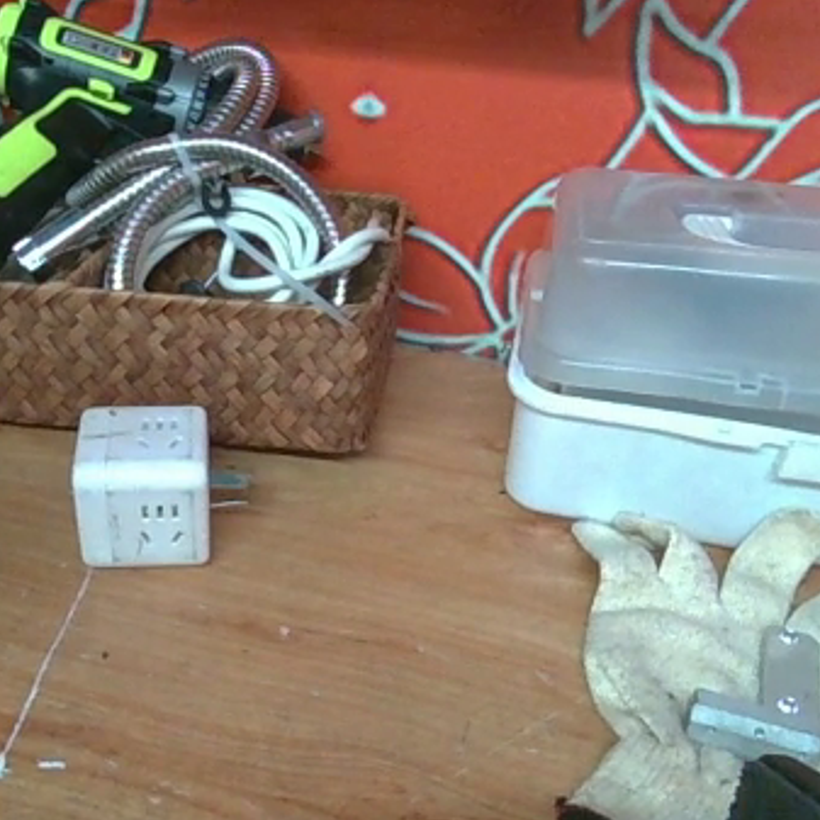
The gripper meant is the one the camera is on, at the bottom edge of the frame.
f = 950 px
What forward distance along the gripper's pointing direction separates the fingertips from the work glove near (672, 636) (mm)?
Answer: Close to 257 mm.
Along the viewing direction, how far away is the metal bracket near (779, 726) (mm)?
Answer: Approximately 339 mm.
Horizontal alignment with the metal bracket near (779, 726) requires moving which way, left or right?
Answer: Right, no doubt.
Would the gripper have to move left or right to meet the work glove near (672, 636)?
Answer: Right, no doubt.
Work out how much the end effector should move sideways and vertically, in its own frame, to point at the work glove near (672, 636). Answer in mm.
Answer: You'd move 163 mm right and 165 mm down.
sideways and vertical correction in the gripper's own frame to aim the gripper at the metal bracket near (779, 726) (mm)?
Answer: It's 179 mm right and 160 mm down.
